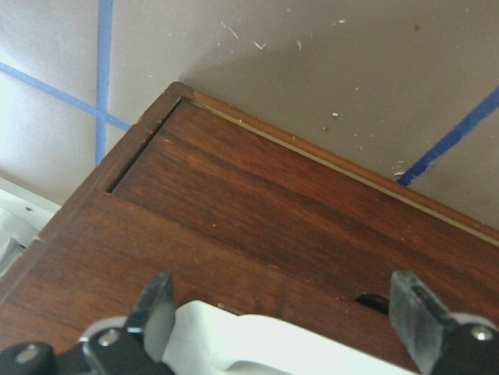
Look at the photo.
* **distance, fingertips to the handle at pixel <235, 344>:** 1.4 inches
